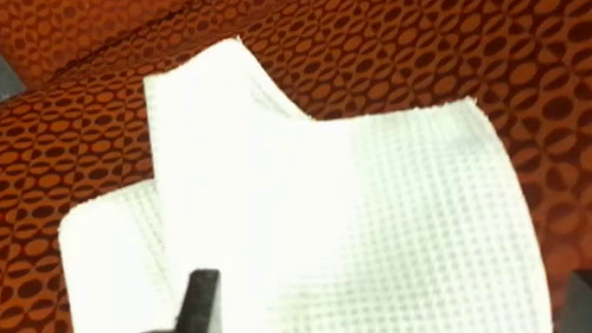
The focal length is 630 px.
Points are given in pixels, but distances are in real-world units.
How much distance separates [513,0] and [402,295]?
0.177 metres

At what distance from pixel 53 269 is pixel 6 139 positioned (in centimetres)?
12.4

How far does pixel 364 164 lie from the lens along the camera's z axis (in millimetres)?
294

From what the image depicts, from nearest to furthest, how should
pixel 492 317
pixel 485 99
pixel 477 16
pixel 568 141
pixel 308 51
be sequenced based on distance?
pixel 492 317
pixel 568 141
pixel 485 99
pixel 477 16
pixel 308 51

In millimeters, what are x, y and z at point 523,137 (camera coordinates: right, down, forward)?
(101, -13, 291)

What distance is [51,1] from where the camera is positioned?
610 millimetres

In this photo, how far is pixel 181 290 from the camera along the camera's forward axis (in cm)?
26.2

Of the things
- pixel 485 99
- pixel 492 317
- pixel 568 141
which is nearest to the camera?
pixel 492 317

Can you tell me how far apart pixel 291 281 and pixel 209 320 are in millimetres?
139

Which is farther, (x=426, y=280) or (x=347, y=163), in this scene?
(x=347, y=163)

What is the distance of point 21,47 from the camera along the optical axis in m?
0.628

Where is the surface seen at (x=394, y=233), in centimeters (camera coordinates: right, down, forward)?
(4.2, 2.9, 27.1)

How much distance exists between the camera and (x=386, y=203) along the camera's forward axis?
11.00 inches

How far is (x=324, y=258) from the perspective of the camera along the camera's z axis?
27.1 centimetres

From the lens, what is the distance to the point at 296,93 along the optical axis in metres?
0.388

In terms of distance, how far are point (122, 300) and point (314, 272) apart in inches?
3.42

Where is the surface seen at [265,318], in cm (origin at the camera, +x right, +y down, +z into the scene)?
(-1.2, 6.2, 25.6)

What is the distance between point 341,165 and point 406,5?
0.152 meters

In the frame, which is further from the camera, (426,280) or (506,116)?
(506,116)

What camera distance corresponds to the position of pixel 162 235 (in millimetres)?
286

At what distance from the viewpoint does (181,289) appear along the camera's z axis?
26.3 centimetres

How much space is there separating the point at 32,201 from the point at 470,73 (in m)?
0.244
